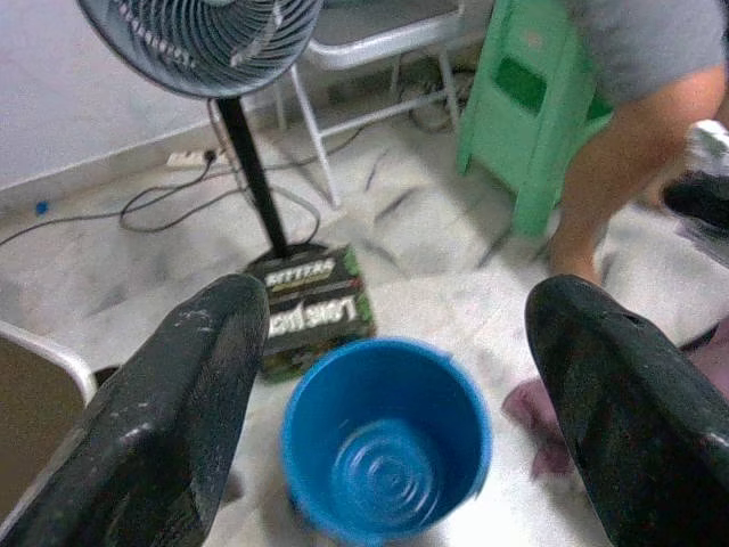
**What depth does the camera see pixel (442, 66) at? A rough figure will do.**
About 47 in from the camera.

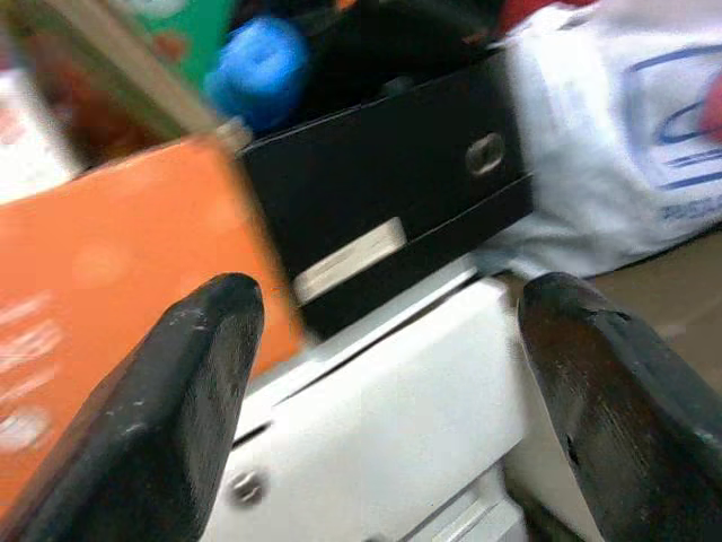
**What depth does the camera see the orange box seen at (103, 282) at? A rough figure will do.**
About 8 in from the camera.

